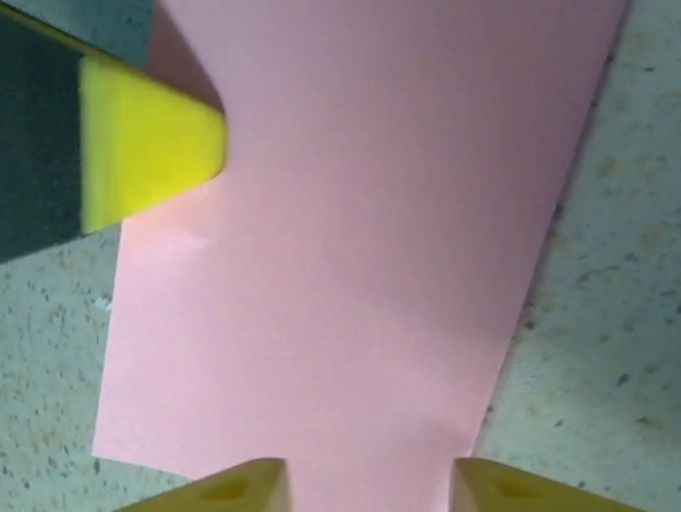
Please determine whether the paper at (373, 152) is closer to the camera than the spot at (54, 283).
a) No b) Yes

b

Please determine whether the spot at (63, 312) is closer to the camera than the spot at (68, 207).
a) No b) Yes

a

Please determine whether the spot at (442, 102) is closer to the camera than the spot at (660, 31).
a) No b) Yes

a

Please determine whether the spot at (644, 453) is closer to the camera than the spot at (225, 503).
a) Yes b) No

b

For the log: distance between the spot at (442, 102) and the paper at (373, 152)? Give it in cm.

2.1 centimetres

